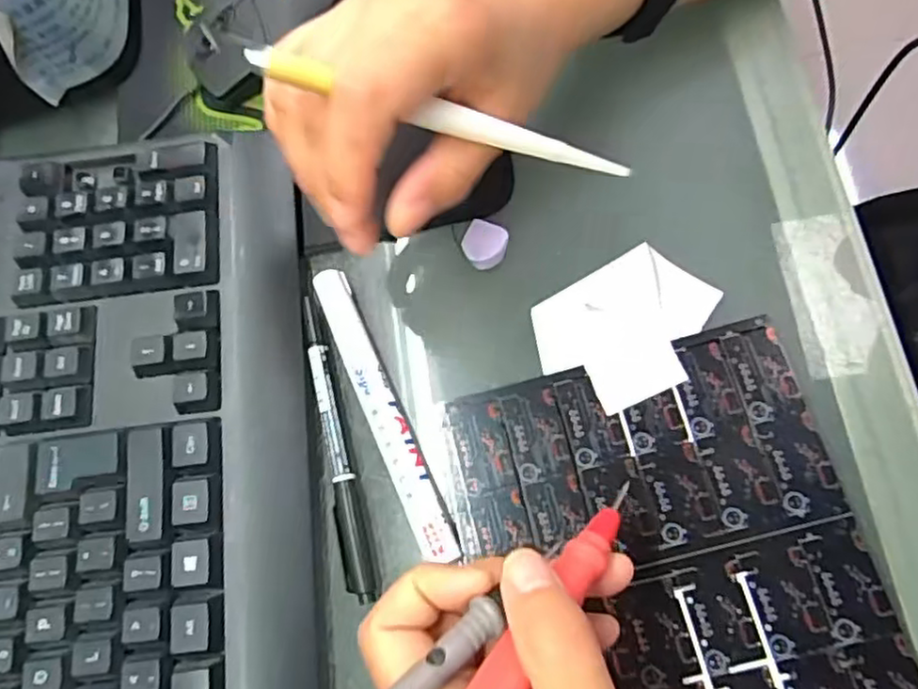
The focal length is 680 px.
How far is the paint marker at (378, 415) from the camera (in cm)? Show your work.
Opposite edges: (326, 270), (447, 562)
Actual size across the line of sight ≈ 14.0 cm
Size in the image = √((447 - 326)² + (562 - 270)²) = 316 px
Distance = focal length × actual size / size in the image = 680 × 14.0 / 316 = 30.1 cm
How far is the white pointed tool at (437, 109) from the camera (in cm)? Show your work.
Opposite edges: (245, 49), (629, 175)
Actual size across the line of sight ≈ 13.8 cm
Size in the image = √((629 - 245)² + (175 - 49)²) = 404 px
Distance = focal length × actual size / size in the image = 680 × 13.8 / 404 = 23.2 cm
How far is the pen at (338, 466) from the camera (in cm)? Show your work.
Opposite edges: (311, 298), (365, 603)
Actual size across the line of sight ≈ 13.9 cm
Size in the image = √((365 - 311)² + (603 - 298)²) = 310 px
Distance = focal length × actual size / size in the image = 680 × 13.9 / 310 = 30.5 cm
